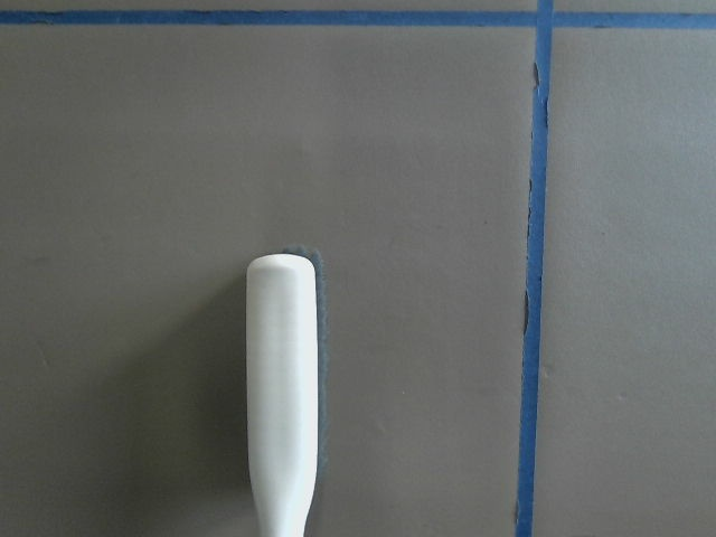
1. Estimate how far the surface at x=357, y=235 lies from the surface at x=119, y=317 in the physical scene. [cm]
Roughly 17.3 centimeters
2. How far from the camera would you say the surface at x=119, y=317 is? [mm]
Roughly 354 millimeters
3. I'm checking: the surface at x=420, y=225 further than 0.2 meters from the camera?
Yep
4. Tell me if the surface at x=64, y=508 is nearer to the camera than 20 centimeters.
Nope
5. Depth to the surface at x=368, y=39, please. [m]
Roughly 0.345 meters
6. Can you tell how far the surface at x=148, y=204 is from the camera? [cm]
Roughly 35.4 centimeters
